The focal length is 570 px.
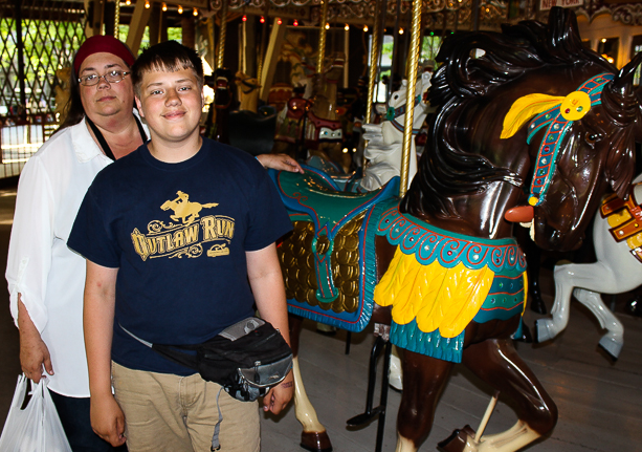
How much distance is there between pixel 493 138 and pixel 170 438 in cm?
126

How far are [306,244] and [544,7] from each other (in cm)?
297

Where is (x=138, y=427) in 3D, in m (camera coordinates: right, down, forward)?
(-0.47, 0.52, 1.47)

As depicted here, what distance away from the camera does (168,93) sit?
4.41ft

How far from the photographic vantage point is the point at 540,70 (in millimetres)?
1707

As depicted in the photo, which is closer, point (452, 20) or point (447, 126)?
point (447, 126)

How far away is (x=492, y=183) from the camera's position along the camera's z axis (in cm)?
173

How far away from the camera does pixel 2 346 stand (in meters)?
3.65

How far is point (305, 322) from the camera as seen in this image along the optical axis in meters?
4.51

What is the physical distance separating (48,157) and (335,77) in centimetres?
681

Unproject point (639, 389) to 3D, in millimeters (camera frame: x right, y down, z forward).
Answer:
(1828, 938, 3240)

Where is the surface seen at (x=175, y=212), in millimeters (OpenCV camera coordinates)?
(-342, -32, 1337)

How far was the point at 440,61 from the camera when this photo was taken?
1.86 meters

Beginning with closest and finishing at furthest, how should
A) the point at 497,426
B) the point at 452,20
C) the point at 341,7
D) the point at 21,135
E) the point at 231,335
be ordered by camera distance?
the point at 231,335, the point at 497,426, the point at 341,7, the point at 452,20, the point at 21,135

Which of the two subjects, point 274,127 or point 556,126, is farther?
point 274,127

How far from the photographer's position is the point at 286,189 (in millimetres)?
2482

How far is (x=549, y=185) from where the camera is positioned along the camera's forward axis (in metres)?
1.59

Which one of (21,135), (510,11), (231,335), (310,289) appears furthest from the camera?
(21,135)

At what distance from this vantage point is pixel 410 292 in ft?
6.00

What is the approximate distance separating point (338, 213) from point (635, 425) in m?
1.95

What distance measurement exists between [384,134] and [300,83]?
17.6ft

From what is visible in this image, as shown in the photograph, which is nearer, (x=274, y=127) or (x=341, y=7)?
(x=274, y=127)

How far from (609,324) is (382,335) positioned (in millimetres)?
1914
